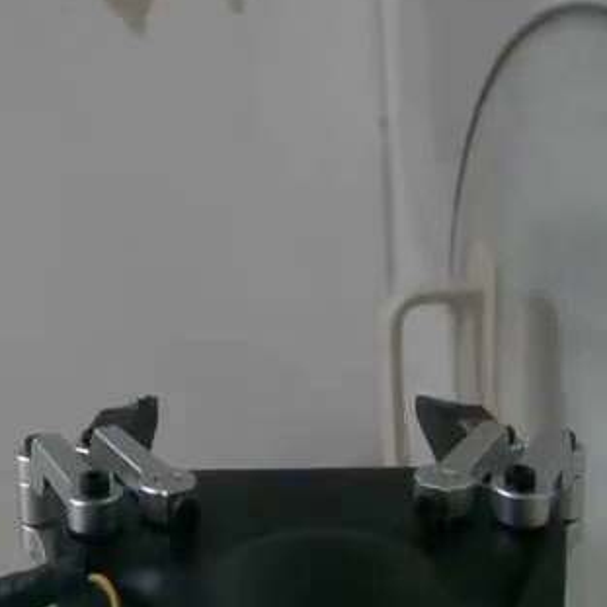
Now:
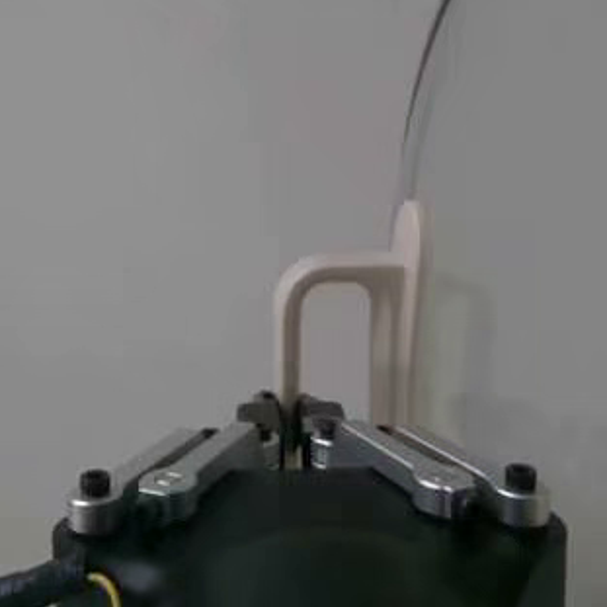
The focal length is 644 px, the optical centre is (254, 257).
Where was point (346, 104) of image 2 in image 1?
[42, 113]
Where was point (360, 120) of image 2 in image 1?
[55, 124]
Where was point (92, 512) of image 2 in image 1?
on the gripper
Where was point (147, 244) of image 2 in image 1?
out of view
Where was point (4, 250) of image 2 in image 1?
out of view
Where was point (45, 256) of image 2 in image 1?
out of view
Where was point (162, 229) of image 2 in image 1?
out of view
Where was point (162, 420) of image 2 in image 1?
out of view
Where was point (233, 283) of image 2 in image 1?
out of view
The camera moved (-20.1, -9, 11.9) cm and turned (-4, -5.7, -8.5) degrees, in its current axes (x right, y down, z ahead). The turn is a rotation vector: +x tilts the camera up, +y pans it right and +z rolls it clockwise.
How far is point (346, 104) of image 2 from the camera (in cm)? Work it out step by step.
Same point in image 1: (42, 113)
Lens distortion: small
Without the rotation = (42, 113) rotated by (4, 5.7, 8.5) degrees = (134, 44)
Shift in x = 134 − 346 = -212 px
Pixels from centre = 134 − 254 = -120 px
Depth = (focal length × move right − pixels from centre × move ahead) / shift = (644 × (-20.1) − (-120) × 11.9) / (-212) = (-12944.4 − (-1428)) / (-212) = -11516.4 / (-212) = 54.3 cm
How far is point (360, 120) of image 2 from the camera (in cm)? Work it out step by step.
Same point in image 1: (55, 124)
Lens distortion: small
Without the rotation = (55, 124) rotated by (4, 5.7, 8.5) degrees = (145, 57)
Shift in x = 145 − 360 = -215 px
Pixels from centre = 145 − 254 = -109 px
Depth = (focal length × move right − pixels from centre × move ahead) / shift = (644 × (-20.1) − (-109) × 11.9) / (-215) = (-12944.4 − (-1297.1)) / (-215) = -11647.3 / (-215) = 54.2 cm
